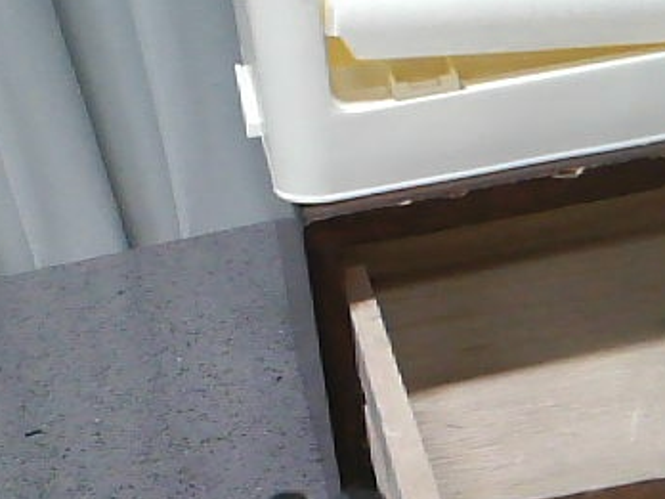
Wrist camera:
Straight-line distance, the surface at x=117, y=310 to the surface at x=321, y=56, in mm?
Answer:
Roughly 484 millimetres.
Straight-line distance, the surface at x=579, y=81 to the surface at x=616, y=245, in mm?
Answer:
Roughly 138 millimetres.
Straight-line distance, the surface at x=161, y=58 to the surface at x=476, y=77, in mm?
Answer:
Roughly 505 millimetres.
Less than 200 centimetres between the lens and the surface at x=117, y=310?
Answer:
Yes.
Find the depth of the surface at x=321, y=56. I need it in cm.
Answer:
Maybe 27.8 centimetres.
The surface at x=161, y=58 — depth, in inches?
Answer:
That's 29.6 inches.
